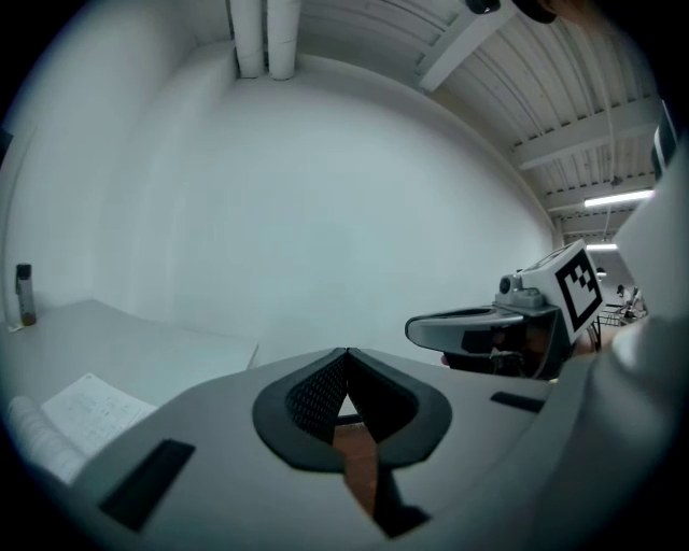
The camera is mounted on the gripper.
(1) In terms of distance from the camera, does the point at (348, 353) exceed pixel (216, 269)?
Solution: no
